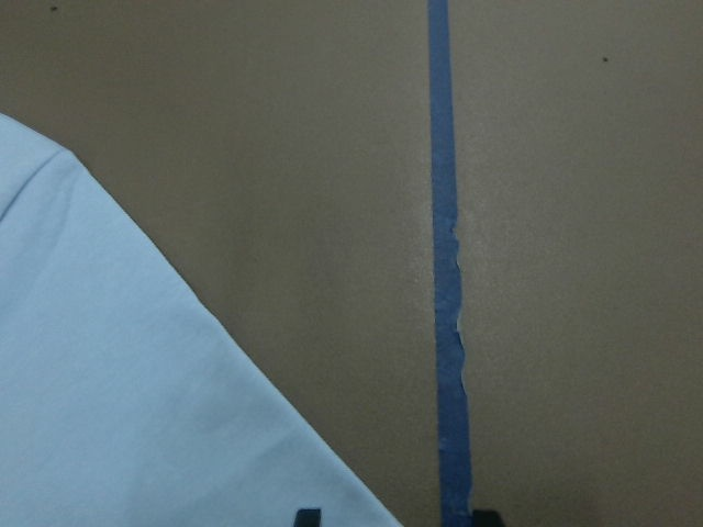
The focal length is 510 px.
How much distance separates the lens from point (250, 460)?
16.8 cm

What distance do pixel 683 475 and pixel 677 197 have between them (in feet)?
0.345

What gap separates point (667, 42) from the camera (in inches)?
9.35

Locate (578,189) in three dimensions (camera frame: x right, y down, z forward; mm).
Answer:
(91, -29, 205)

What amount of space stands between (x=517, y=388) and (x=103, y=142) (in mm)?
210

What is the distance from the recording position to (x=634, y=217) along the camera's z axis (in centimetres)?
19.7

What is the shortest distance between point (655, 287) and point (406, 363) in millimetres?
95

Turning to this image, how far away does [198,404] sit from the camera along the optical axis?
0.585 ft

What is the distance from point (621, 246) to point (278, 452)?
0.479ft

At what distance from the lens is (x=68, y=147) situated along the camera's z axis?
240mm

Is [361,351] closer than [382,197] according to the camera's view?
Yes

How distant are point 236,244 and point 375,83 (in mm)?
102

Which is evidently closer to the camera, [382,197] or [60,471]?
[60,471]

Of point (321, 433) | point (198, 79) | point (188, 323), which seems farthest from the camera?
point (198, 79)

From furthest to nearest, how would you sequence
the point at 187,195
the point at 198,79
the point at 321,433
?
the point at 198,79 > the point at 187,195 > the point at 321,433

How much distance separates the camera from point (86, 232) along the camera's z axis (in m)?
0.215

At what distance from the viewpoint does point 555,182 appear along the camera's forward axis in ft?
0.681

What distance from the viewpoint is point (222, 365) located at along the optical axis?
184 millimetres

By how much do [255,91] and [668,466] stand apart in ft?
0.735

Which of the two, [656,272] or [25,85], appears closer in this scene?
[656,272]

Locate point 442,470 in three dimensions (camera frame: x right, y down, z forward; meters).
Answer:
(0.028, 0.067, 0.162)

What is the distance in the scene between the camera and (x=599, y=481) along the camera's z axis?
0.515 feet

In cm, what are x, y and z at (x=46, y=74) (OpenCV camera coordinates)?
(-16.0, -9.8, 26.4)
